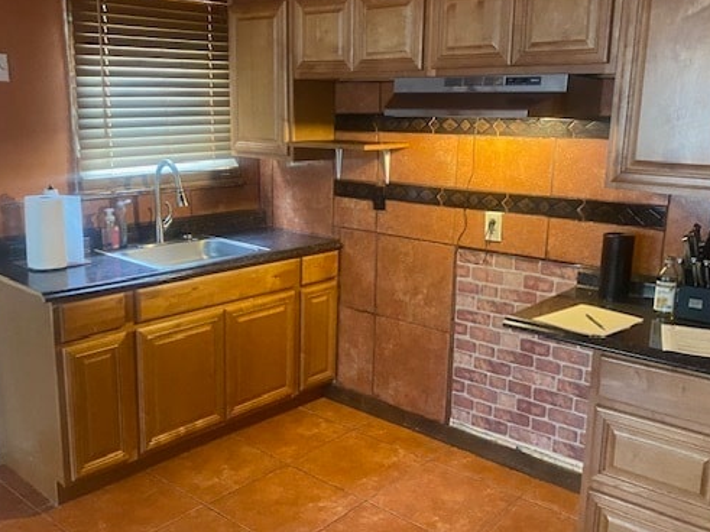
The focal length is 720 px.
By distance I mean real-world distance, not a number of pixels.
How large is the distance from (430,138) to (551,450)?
145cm

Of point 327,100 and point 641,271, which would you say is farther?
point 327,100

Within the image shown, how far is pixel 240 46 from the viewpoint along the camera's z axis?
3474 mm

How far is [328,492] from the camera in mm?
2933

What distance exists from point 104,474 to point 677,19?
2656 millimetres

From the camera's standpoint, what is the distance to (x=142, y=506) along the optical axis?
281 cm

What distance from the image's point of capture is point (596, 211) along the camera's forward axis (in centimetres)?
278

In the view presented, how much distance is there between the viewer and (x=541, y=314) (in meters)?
2.48

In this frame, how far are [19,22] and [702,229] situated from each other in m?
2.73

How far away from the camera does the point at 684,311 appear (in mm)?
2411

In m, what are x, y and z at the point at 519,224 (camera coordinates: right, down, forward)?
(0.68, -0.17, 3.00)

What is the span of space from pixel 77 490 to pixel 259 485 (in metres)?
0.72

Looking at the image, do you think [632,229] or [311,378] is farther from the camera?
[311,378]

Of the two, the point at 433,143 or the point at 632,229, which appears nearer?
the point at 632,229

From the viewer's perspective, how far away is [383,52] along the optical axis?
2.94 meters

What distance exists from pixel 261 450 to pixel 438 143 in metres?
1.59

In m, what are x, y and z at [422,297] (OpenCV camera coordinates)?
(0.32, 0.14, 3.37)

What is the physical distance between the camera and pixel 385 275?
350cm

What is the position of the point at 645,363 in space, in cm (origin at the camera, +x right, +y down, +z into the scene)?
(85, 29, 212)

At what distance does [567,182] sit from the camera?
112 inches

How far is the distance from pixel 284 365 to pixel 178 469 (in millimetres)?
704
